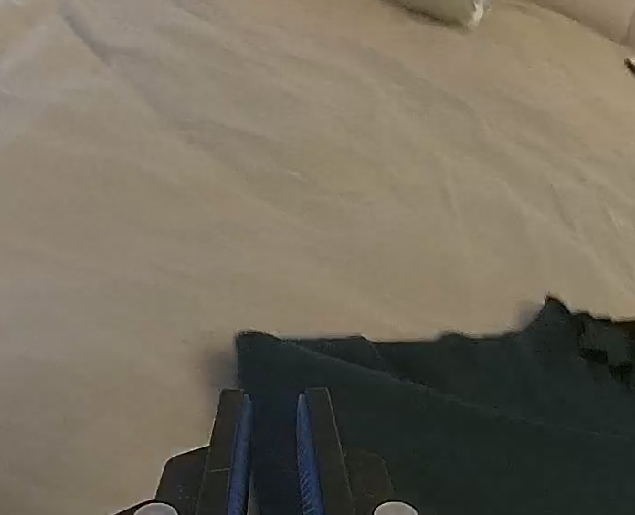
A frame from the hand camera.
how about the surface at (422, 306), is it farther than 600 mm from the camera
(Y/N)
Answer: N
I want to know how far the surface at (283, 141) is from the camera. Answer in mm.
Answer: 538 mm
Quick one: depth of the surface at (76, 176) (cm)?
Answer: 41.0 cm
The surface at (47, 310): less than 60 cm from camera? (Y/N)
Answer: Y
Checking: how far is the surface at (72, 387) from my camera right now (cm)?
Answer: 28.2 cm
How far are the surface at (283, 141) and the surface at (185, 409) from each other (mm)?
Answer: 314 mm
